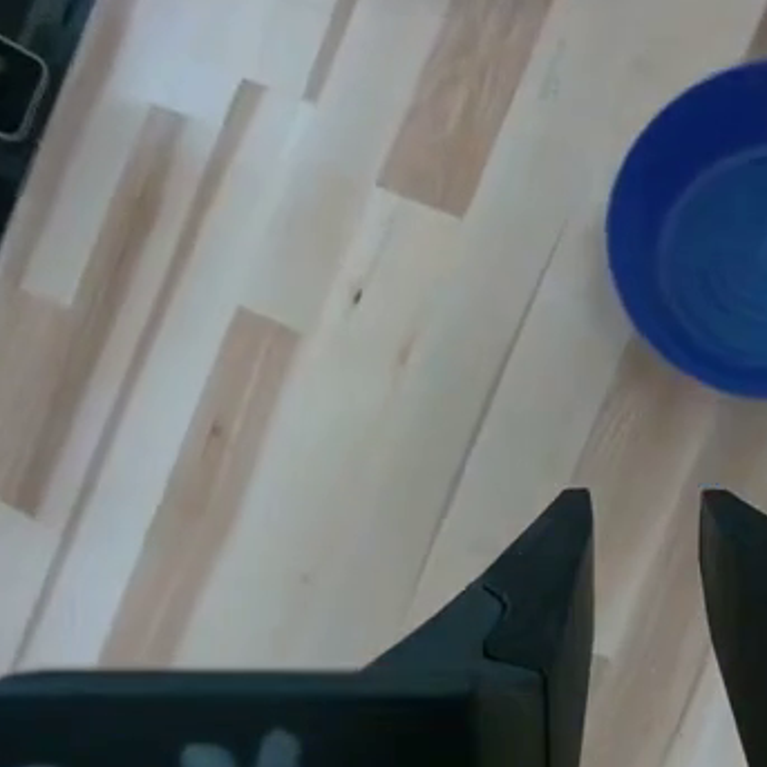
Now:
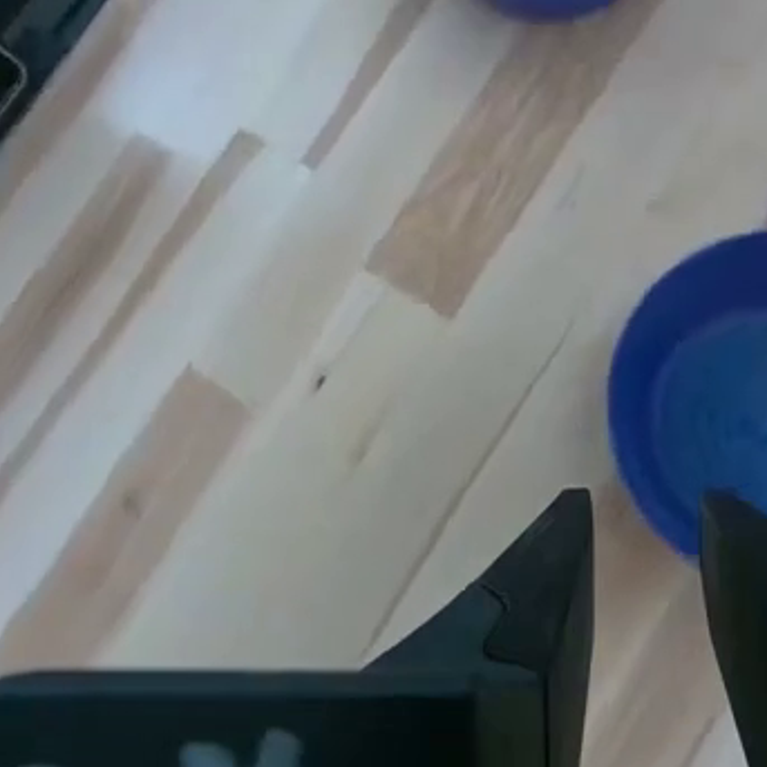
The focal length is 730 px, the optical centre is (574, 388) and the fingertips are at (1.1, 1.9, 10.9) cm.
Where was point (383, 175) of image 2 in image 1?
[378, 95]
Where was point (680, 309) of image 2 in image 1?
[669, 161]
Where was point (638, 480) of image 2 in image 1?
[657, 334]
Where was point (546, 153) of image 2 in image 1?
[525, 38]
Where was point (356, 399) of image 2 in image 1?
[392, 307]
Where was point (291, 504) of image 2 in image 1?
[351, 411]
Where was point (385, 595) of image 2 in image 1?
[441, 491]
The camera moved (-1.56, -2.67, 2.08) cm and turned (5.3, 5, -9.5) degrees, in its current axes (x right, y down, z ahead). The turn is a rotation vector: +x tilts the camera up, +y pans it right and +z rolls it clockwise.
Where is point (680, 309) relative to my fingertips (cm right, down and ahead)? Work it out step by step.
In image 1: (669, 161)
Lens distortion: small
Without the rotation = (669, 161) rotated by (-5.3, -5, 9.5) degrees = (633, 248)
Parallax in y = 248 − 309 = -61 px
Pixels from centre = 248 − 388 = -140 px
Depth = (focal length × move down − pixels from centre × move ahead) / parallax = (730 × (-2.67) − (-140) × 2.08) / (-61) = (-1949.1 − (-291.2)) / (-61) = -1657.9 / (-61) = 27.2 cm
Right of the camera = (x − centre x) × depth / focal length = (680 − 574) × 27.2 / 730 = 3.9 cm
Down from the camera = (y − centre y) × depth / focal length = (309 − 388) × 27.2 / 730 = -2.9 cm
From the fingertips = (right, down, depth) − fingertips = (3.9, -2.9, 27.2) − (1.1, 1.9, 10.9) = (2.8, -4.8, 16.3) cm
If I closed now, would that point be between the fingertips? no
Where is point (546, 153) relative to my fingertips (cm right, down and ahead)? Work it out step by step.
In image 1: (525, 38)
Lens distortion: small
Without the rotation = (525, 38) rotated by (-5.3, -5, 9.5) degrees = (515, 107)
Parallax in y = 107 − 153 = -46 px
Pixels from centre = 107 − 388 = -281 px
Depth = (focal length × move down − pixels from centre × move ahead) / parallax = (730 × (-2.67) − (-281) × 2.08) / (-46) = (-1949.1 − (-584.48)) / (-46) = -1364.62 / (-46) = 29.7 cm
Right of the camera = (x − centre x) × depth / focal length = (546 − 574) × 29.7 / 730 = -1.1 cm
Down from the camera = (y − centre y) × depth / focal length = (153 − 388) × 29.7 / 730 = -9.6 cm
From the fingertips = (right, down, depth) − fingertips = (-1.1, -9.6, 29.7) − (1.1, 1.9, 10.9) = (-2.2, -11.5, 18.8) cm
If I closed now, would that point be between the fingertips? no
